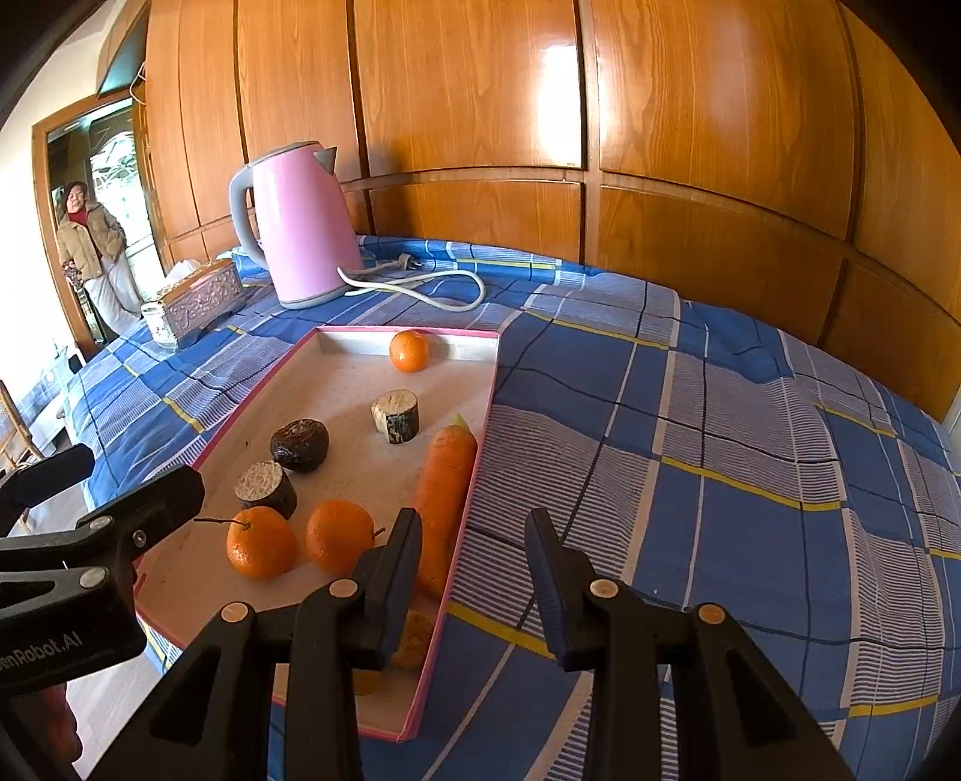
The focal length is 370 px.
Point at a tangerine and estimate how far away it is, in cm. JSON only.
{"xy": [408, 348], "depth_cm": 30.9}
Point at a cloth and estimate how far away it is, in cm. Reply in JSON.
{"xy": [698, 449], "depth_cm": 24.5}
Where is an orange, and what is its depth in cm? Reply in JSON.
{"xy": [262, 543], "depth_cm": 16.1}
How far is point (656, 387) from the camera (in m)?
0.304
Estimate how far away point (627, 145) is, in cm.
34.9
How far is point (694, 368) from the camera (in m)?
0.318
